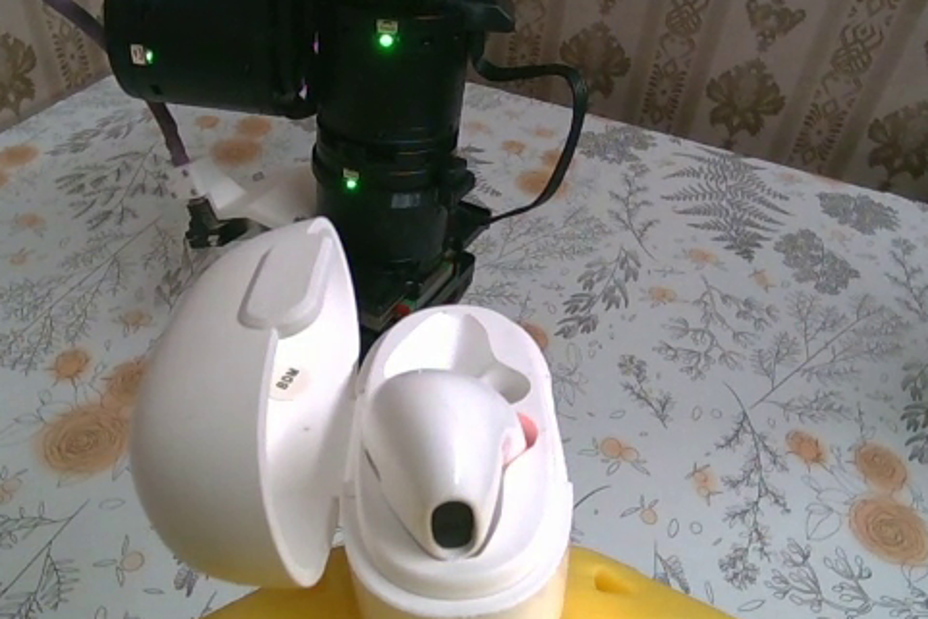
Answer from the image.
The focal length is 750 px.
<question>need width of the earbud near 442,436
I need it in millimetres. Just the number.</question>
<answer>12</answer>
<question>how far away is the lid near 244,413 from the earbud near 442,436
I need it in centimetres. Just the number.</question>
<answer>1.5</answer>
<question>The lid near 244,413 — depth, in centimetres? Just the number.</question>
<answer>5.5</answer>
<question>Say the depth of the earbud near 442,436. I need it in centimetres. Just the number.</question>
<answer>5.9</answer>
